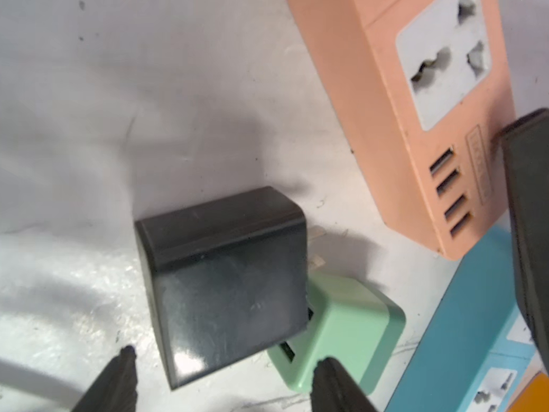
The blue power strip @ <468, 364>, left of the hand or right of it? right
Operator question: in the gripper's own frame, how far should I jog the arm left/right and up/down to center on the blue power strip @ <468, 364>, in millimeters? right: 124 mm, down: 77 mm
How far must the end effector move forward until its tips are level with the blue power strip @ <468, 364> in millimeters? roughly 61 mm
